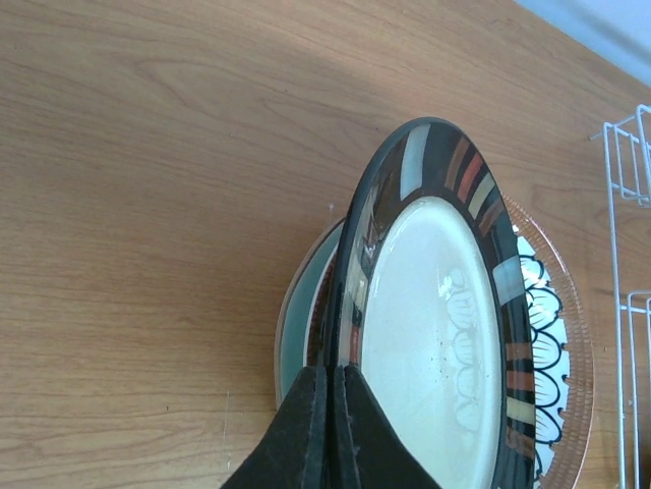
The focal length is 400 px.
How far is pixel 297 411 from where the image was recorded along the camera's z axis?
2.76 inches

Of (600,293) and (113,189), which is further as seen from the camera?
(600,293)

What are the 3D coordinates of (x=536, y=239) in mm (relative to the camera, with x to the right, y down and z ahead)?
(137, -4, 253)

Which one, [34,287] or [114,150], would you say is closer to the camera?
[34,287]

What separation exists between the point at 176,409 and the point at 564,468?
21.8cm

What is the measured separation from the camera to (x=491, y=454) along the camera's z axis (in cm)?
21.4

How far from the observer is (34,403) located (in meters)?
0.16

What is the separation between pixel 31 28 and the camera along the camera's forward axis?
18.8 cm

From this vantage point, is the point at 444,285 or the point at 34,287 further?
the point at 444,285

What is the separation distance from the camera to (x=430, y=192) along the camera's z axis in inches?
7.67

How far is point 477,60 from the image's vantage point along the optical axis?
339mm

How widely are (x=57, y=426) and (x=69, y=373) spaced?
0.070ft

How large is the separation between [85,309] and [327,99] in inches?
7.26

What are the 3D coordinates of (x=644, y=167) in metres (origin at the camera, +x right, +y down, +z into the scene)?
(0.358, -0.087, 0.437)

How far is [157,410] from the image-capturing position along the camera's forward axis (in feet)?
0.60

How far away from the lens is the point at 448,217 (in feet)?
0.69

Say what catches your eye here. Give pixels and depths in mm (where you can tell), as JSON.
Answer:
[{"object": "light teal plate", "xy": [292, 331]}, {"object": "petal-patterned plate", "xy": [544, 336], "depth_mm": 249}]

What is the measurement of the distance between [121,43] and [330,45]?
13.0 cm
